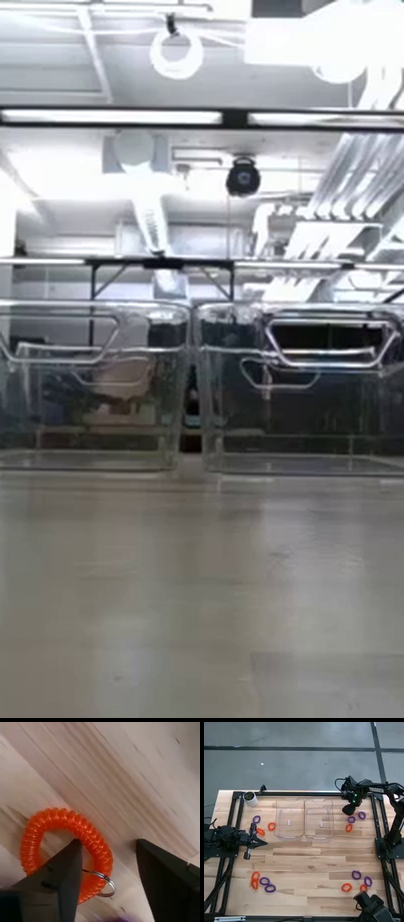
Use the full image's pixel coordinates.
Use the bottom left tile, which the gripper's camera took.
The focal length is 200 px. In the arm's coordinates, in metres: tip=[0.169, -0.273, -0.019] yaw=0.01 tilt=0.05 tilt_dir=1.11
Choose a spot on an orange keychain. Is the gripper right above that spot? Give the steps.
Orange keychain: at (55, 844)
Spot straight below the gripper: (113, 846)
Offset right in the image ~ -0.031 m
Offset up in the image ~ 0.003 m
Image right, in the arm's axes = (cos(yaw), sin(yaw)) = (cos(0.01), sin(0.01)) = (1.000, 0.010)
Image up, in the arm's axes = (-sin(yaw), cos(yaw)) = (-0.010, 1.000)
Move = offset right * image right + offset up * image up = -0.031 * (1.000, 0.010) + 0.003 * (-0.010, 1.000) = (-0.031, 0.003) m
Goal = tip + move = (0.169, -0.273) + (-0.031, 0.003) = (0.138, -0.270) m
Length of the move = sqrt((-0.031)**2 + 0.003**2) = 0.031 m
Lined up (within 0.02 m)? 0.031 >= 0.02, so no
